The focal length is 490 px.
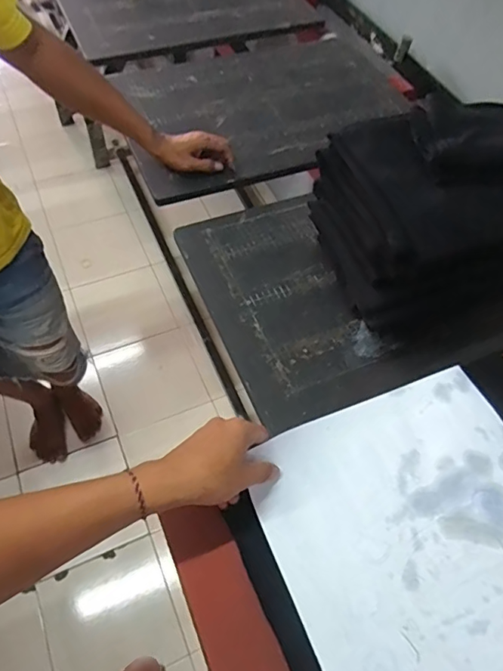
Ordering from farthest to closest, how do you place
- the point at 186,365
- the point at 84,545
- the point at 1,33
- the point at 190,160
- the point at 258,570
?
the point at 186,365 → the point at 190,160 → the point at 1,33 → the point at 258,570 → the point at 84,545

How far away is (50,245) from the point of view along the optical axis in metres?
1.767

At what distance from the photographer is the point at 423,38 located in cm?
103.7

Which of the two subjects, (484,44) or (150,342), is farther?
(150,342)

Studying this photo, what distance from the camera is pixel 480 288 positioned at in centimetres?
69.6

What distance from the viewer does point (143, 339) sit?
162.2 centimetres

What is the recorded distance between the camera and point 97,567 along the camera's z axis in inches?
50.35

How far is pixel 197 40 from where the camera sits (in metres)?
1.061

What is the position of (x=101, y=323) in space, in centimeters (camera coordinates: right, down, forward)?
(-50.0, -4.2, 165.1)

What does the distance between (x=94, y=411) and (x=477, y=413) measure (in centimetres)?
116.3

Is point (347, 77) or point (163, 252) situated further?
point (163, 252)

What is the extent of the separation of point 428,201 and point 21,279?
69.5 centimetres

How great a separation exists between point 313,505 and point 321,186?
409mm

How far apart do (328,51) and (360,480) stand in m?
0.949

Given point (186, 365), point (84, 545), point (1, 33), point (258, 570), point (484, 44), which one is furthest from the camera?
point (186, 365)

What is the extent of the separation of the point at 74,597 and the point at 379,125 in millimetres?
1252

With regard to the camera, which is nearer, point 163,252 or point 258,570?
point 258,570

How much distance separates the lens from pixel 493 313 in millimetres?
725

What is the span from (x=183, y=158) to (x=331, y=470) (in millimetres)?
577

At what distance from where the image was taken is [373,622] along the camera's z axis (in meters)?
0.444

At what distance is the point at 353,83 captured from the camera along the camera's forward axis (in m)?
1.003

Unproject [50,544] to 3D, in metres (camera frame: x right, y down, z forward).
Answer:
(-0.152, 0.158, 0.374)

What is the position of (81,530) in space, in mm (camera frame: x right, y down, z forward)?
(-133, 152, 386)
